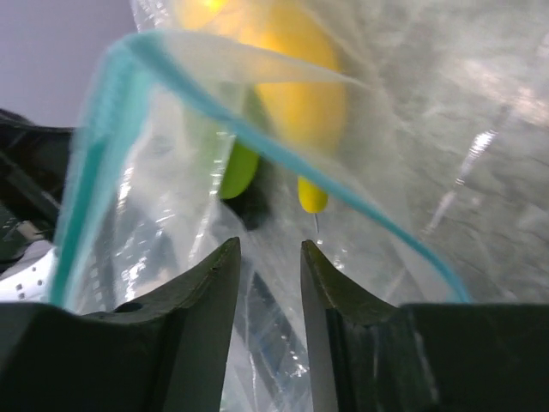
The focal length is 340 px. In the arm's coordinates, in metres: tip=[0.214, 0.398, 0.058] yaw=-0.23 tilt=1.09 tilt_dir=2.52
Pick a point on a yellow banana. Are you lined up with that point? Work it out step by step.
Yellow banana: pixel (305, 112)
Spot straight below the gripper: (348, 219)
Gap right in the picture ≈ -0.024 m
Gap up in the picture ≈ 0.049 m
Picture right, in the arm's axes = (cos(yaw), sin(yaw)) = (cos(-0.23), sin(-0.23)) = (0.974, -0.228)
Picture up, in the arm's axes = (-sin(yaw), cos(yaw)) = (0.228, 0.974)
Move = gap right × picture right + gap up × picture up = -0.024 × (0.974, -0.228) + 0.049 × (0.228, 0.974) = (-0.012, 0.053) m
Target = tip + move = (0.214, 0.398) + (-0.012, 0.053) = (0.202, 0.451) m
Distance to move = √((-0.012)² + 0.053²) = 0.054 m
Lined up (within 0.02 m)? 0.054 ≥ 0.02, so no
